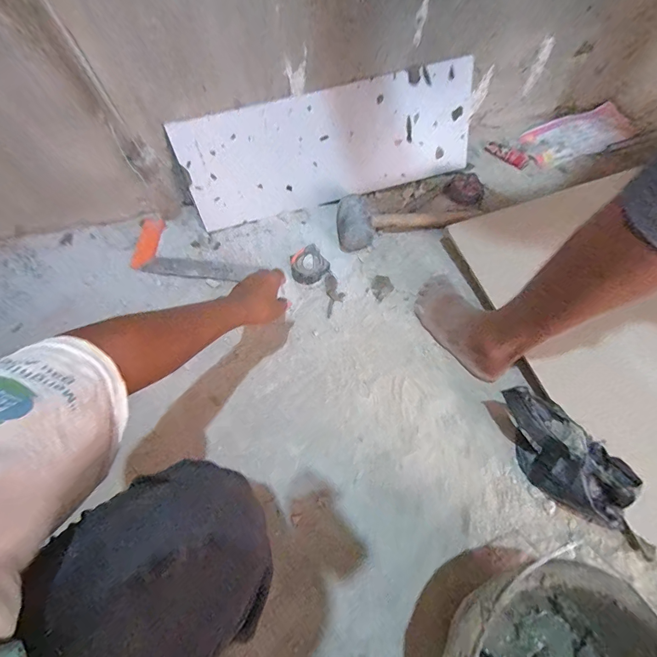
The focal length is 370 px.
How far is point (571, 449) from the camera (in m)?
0.483
